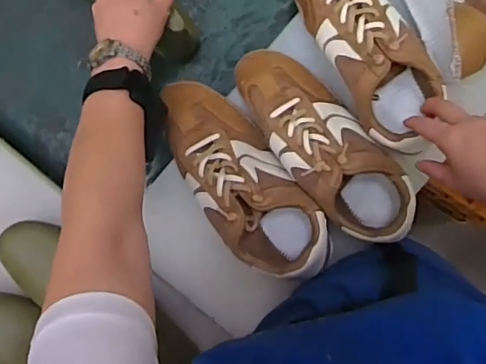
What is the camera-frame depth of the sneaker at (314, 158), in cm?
55.8
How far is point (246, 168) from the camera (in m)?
0.524
